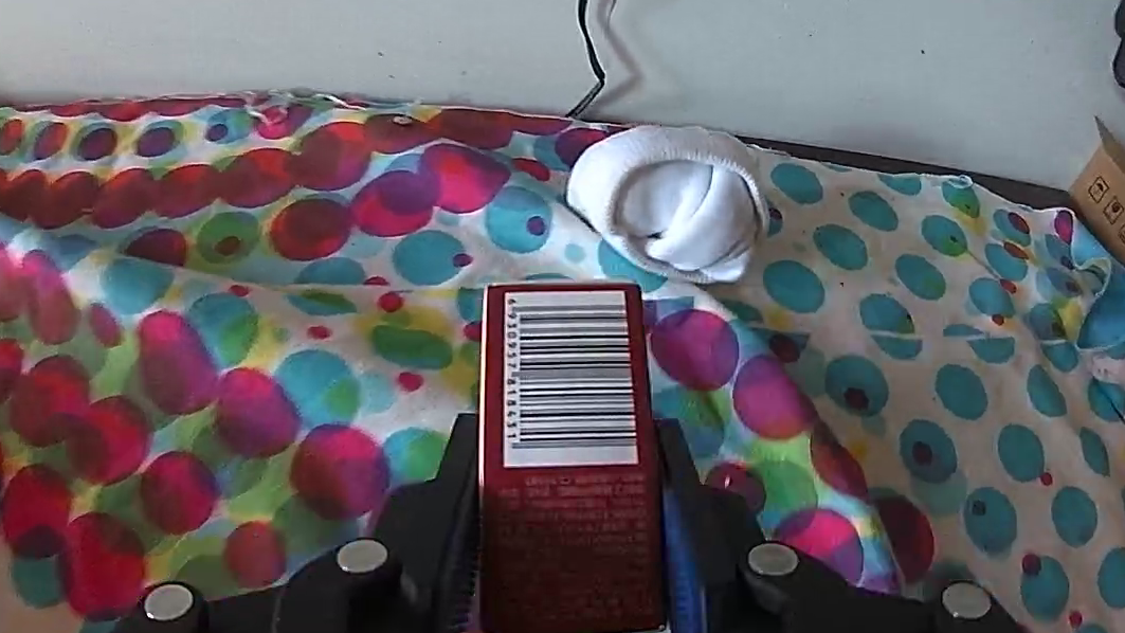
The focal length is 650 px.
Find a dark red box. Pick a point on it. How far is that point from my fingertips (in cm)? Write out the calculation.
Where the fingertips would meet: at (564, 429), depth ≈ 13.1 cm
Dark red box: at (567, 457), depth ≈ 9.9 cm
Ahead = object depth − fingertip depth = 9.9 − 13.1 = -3.2 cm
Right of the fingertips ≈ 0.1 cm
Down from the fingertips ≈ -0.4 cm
Total distance = √(ahead² + right² + down²) = √((-3.2)² + 0.1² + (-0.4)²) = 3.2 cm
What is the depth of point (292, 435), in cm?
16.7
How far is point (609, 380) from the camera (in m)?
0.107
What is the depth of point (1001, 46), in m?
0.255
